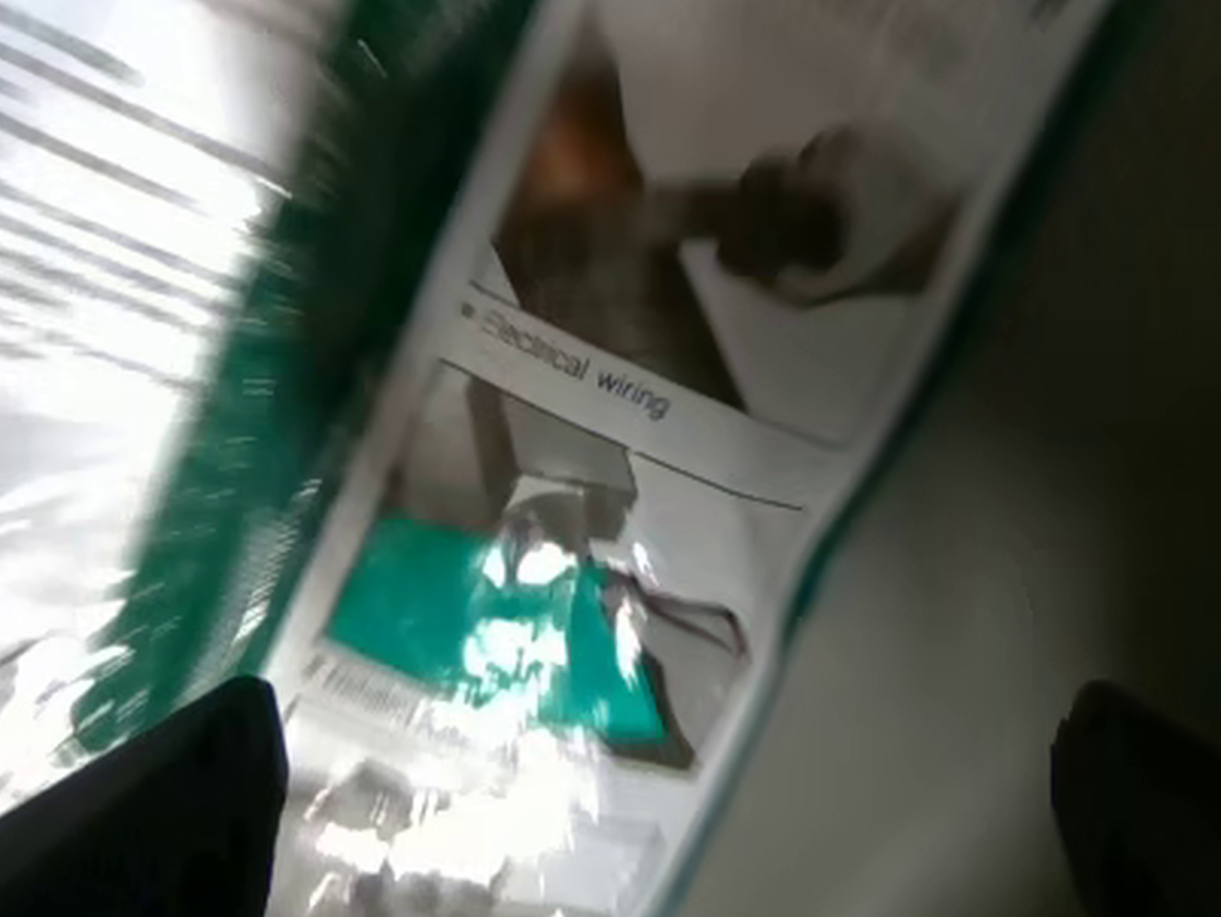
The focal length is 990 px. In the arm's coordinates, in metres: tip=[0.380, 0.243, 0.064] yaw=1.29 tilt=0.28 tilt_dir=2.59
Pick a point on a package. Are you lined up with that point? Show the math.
Package: at (384, 189)
Where the gripper would land: (635, 595)
Offset right in the picture ≈ -0.030 m
Offset up in the picture ≈ 0.052 m
Picture right, in the arm's axes = (cos(yaw), sin(yaw)) = (cos(1.29), sin(1.29)) = (0.277, 0.961)
Picture up, in the arm's axes = (-sin(yaw), cos(yaw)) = (-0.961, 0.277)
Move = offset right × picture right + offset up × picture up = -0.030 × (0.277, 0.961) + 0.052 × (-0.961, 0.277) = (-0.058, -0.014) m
Goal = tip + move = (0.380, 0.243) + (-0.058, -0.014) = (0.322, 0.229) m
Length of the move = √((-0.058)² + (-0.014)²) = 0.060 m
Lined up (within 0.02 m)? 0.060 ≥ 0.02, so no
